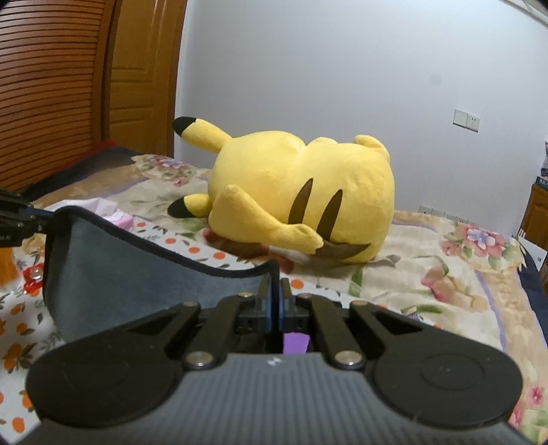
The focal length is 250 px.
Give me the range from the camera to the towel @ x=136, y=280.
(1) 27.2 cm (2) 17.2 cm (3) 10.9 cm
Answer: 2
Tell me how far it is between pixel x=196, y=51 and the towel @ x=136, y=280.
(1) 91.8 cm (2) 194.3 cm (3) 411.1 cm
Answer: 2
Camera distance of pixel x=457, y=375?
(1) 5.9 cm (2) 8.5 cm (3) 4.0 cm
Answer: 3
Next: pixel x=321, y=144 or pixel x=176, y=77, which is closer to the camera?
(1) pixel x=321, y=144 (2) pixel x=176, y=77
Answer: 1
